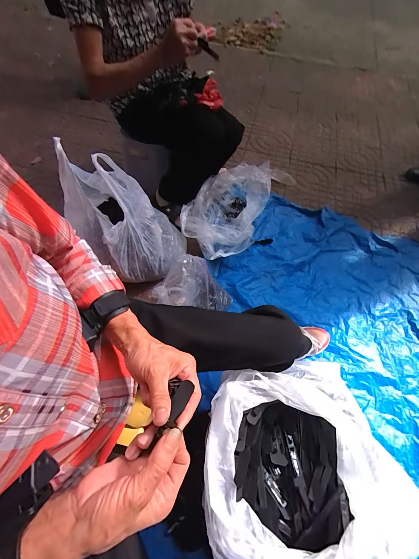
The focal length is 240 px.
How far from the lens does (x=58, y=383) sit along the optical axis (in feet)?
0.717

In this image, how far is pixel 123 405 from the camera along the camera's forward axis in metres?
0.354

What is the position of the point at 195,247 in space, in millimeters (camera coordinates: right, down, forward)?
(-57, -133, 1011)

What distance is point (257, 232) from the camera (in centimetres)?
106.0

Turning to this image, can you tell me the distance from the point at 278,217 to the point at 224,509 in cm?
104.7

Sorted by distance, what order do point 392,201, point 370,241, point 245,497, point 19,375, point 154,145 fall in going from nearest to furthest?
1. point 19,375
2. point 245,497
3. point 154,145
4. point 370,241
5. point 392,201

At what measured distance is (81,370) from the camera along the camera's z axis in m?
0.259

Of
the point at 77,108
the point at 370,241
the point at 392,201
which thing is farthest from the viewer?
the point at 77,108

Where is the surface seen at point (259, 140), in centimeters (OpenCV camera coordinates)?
(28.8, -80.2, 141.4)

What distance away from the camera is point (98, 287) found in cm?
33.0

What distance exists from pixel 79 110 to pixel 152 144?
34.24 inches

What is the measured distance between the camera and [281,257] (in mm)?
1014

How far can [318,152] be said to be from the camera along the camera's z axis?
57.61 inches

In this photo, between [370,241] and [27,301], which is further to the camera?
[370,241]

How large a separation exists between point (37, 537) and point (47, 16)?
116.95 inches

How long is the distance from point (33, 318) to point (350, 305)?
1004 mm

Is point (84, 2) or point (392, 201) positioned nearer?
point (84, 2)

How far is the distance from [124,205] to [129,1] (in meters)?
0.532

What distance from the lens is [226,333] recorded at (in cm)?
41.9

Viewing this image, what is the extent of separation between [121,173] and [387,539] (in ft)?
3.075

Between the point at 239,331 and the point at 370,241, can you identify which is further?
the point at 370,241

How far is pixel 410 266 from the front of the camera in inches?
40.72

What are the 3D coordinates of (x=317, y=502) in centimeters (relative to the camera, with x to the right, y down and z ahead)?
(16.6, 34.3, 37.5)
